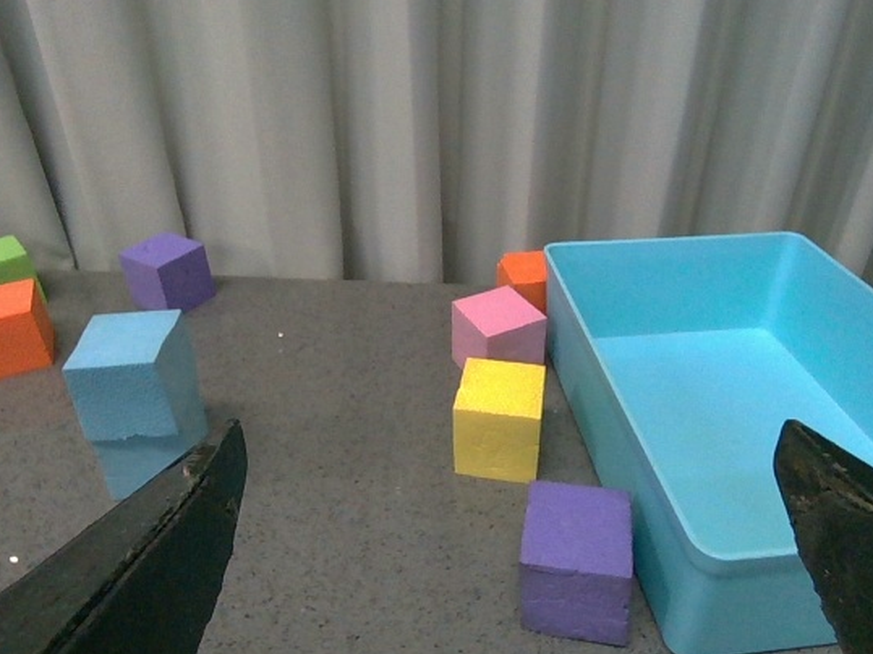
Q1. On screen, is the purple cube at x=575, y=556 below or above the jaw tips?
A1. below

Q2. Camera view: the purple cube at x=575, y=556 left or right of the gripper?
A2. right

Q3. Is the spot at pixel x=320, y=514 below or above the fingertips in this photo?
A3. below

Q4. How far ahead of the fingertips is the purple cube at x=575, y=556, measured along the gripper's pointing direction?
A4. roughly 0.146 m

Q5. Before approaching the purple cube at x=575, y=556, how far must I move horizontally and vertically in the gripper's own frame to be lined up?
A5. right: 0.060 m, down: 0.217 m

